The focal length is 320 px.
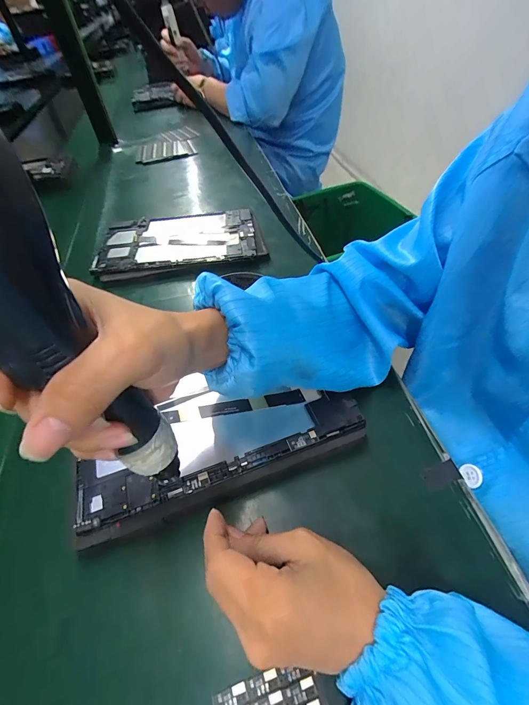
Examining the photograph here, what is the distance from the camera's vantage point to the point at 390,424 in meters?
0.309

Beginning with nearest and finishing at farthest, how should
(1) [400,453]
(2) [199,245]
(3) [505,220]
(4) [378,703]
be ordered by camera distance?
1. (4) [378,703]
2. (3) [505,220]
3. (1) [400,453]
4. (2) [199,245]

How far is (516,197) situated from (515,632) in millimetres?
272

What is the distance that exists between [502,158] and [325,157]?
1.016 meters

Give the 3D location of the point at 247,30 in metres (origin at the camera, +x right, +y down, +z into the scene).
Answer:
(-0.041, -0.771, 0.777)

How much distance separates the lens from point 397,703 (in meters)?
0.160

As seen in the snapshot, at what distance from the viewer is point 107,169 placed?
0.718 m

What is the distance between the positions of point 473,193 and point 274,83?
0.806 m

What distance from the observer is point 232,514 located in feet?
0.873

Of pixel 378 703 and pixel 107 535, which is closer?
pixel 378 703

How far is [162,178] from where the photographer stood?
69.1 centimetres

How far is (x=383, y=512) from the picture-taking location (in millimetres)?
261

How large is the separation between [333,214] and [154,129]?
0.552 m

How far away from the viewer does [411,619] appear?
0.176 meters

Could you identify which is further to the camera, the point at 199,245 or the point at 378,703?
the point at 199,245

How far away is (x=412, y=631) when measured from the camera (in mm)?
171

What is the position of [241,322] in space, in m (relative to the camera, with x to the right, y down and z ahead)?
(-0.014, -0.018, 0.199)

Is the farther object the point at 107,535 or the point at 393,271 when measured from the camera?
the point at 393,271

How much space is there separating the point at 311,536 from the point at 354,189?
93.0 cm

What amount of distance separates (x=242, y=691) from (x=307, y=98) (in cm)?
114.7

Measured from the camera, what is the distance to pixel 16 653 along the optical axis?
0.216 m

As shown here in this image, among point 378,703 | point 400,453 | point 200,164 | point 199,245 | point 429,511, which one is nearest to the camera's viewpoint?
point 378,703

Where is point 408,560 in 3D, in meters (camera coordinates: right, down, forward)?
(0.104, 0.151, 0.236)
